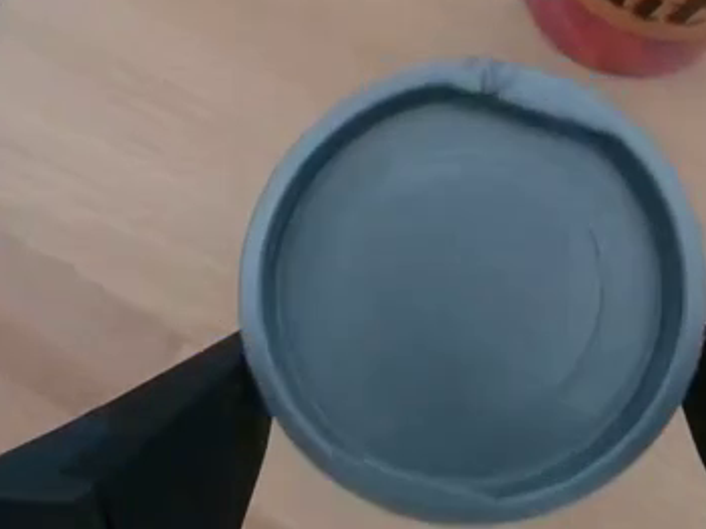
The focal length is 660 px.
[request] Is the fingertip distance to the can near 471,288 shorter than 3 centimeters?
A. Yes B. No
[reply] A
